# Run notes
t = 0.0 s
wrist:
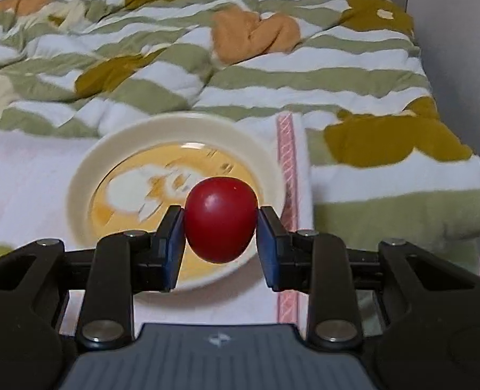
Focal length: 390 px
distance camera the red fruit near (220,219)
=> 5.4 inches
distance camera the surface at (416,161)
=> 20.1 inches
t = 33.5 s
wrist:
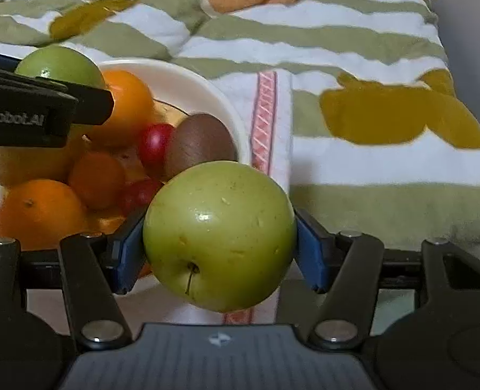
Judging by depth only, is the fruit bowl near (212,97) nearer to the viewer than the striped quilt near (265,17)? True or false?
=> True
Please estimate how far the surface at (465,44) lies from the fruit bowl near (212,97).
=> 33.3 inches
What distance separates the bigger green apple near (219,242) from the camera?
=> 4.5 inches
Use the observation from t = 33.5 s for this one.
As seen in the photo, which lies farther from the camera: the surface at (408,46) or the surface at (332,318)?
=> The surface at (408,46)
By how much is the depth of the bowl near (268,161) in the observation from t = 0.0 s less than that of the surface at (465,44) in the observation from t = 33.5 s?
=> 18.0 inches
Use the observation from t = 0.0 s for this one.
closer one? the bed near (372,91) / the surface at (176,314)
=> The surface at (176,314)
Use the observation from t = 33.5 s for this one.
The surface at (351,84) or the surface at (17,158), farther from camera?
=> The surface at (351,84)
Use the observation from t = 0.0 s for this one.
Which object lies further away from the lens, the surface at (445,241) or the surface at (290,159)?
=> The surface at (445,241)
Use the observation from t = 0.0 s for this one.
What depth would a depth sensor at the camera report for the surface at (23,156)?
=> 16.7 inches
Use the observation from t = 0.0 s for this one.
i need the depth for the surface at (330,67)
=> 32.1 inches
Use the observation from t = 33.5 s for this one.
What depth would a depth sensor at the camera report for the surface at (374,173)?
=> 16.7 inches
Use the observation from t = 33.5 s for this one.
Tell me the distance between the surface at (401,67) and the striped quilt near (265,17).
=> 11.1 inches
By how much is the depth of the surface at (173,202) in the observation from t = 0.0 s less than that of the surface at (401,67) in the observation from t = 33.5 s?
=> 9.5 inches
